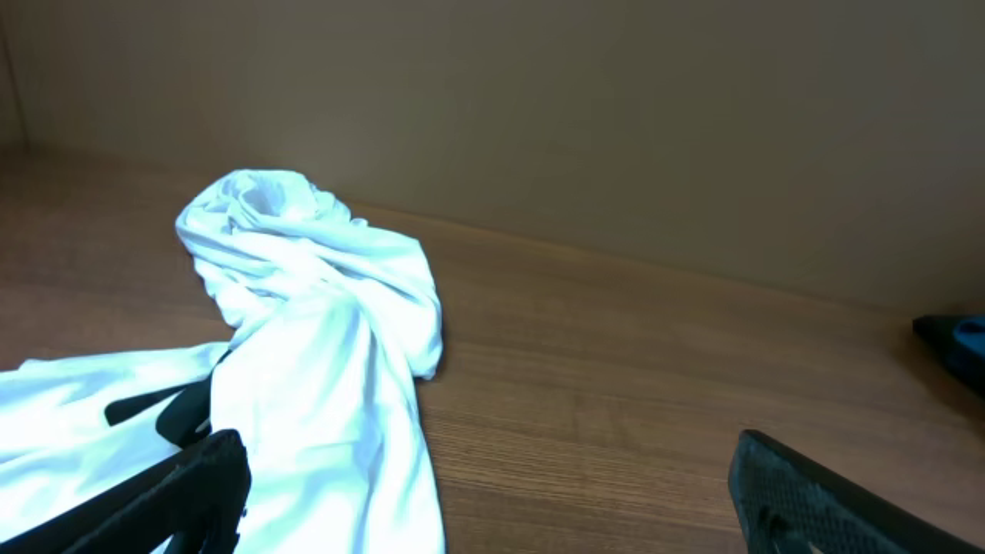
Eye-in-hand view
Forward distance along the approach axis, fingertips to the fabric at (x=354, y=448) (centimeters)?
12.0
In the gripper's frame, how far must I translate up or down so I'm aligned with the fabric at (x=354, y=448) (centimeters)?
down 11.8
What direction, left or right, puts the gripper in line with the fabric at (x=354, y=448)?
left
